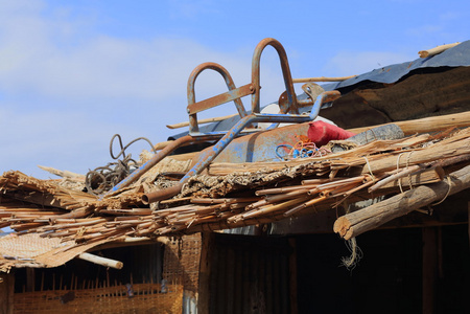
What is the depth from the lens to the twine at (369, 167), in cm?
372.1
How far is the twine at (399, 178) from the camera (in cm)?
359.2
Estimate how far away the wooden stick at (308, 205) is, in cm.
388.5
